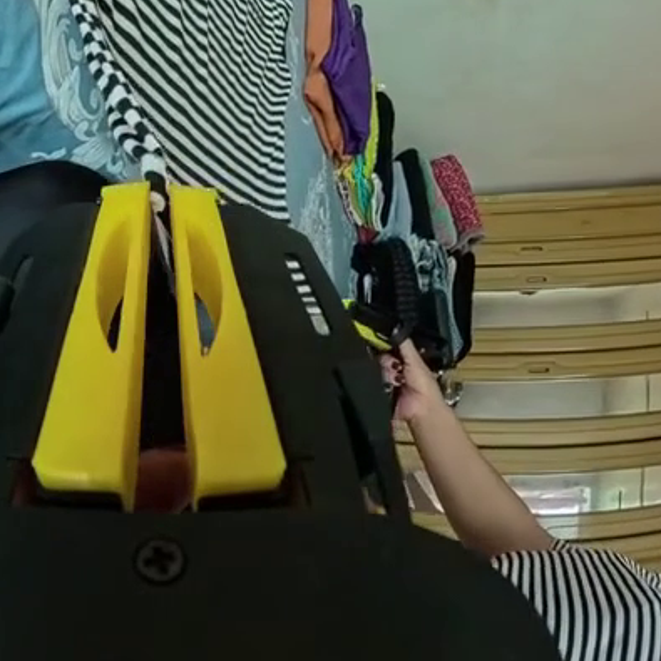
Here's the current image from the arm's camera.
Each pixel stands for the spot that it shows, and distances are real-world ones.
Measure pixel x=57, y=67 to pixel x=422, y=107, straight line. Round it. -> 150 centimetres
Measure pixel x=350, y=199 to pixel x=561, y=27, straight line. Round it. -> 83 centimetres
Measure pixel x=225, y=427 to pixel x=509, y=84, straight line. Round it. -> 164 centimetres
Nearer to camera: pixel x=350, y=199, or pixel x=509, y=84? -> pixel x=350, y=199
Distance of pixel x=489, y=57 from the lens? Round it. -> 128 centimetres
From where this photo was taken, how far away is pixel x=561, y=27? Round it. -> 115 centimetres
